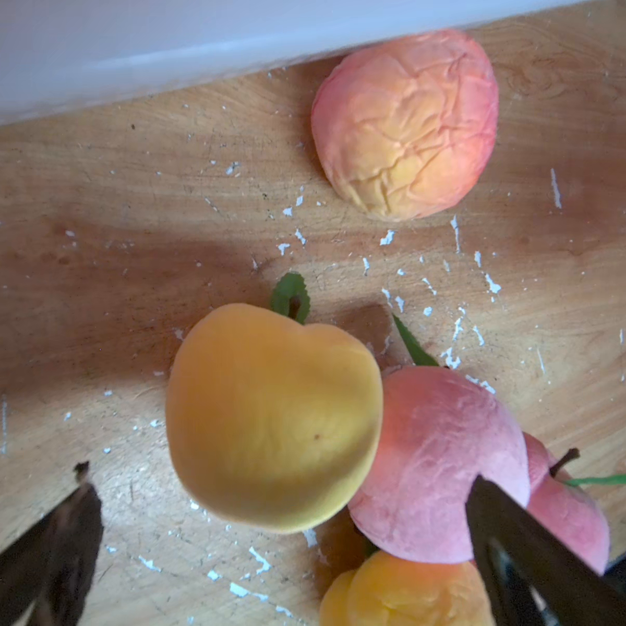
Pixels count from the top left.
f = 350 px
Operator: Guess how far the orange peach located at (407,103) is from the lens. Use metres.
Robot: 0.124 m.
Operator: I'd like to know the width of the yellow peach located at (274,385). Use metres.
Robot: 0.070 m.
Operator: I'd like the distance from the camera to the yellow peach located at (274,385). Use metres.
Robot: 0.100 m.
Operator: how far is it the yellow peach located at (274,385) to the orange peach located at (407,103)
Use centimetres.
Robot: 10.3 cm.
